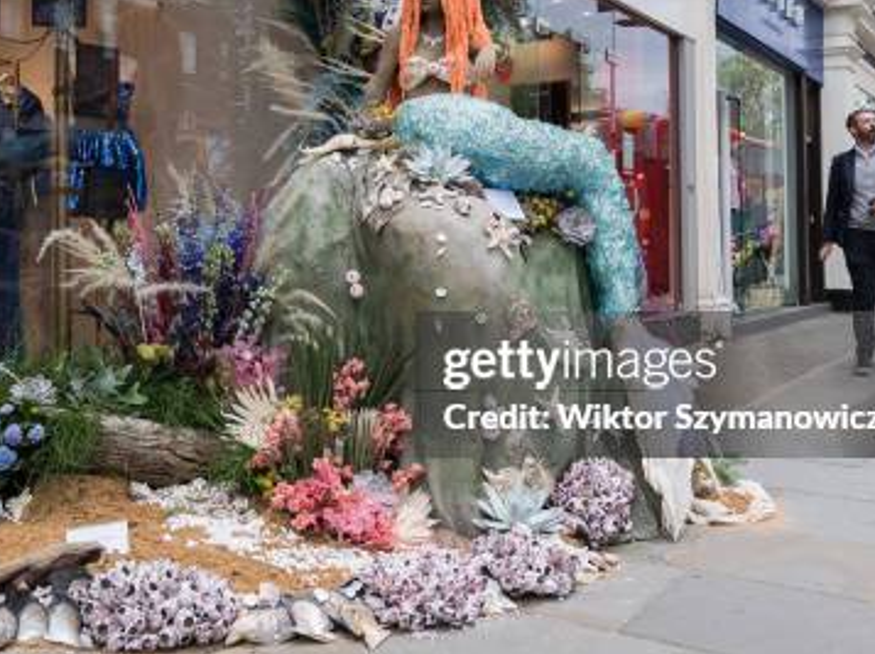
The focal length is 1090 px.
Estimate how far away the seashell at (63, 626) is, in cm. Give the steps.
Endpoints: (63, 600), (63, 645)
Real size ≈ 12.8 cm
Apparent size = 645 - 600 = 45 px
Depth = focal length × real size / apparent size = 1090 × 12.8 / 45 = 310.0 cm
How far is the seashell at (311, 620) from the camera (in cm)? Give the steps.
Endpoints: (291, 625), (333, 625)
Real size ≈ 12.1 cm
Apparent size = 333 - 291 = 42 px
Depth = focal length × real size / apparent size = 1090 × 12.1 / 42 = 314.0 cm
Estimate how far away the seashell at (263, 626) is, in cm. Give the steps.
Endpoints: (229, 631), (293, 629)
Real size ≈ 18.4 cm
Apparent size = √((293 - 229)² + (631 - 629)²) = 64 px
Depth = focal length × real size / apparent size = 1090 × 18.4 / 64 = 313.4 cm
